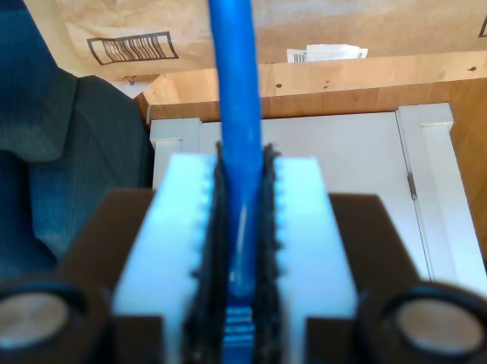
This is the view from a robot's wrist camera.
Question: Estimate the actual length of the barcode at 154,46.
(A) 4 centimeters
(B) 12 centimeters
(C) 7 centimeters
Answer: (C) 7 centimeters

Question: At what distance from the camera does the barcode at 154,46 appear?
(A) 32 centimeters
(B) 47 centimeters
(C) 15 centimeters
(D) 22 centimeters
Answer: (B) 47 centimeters

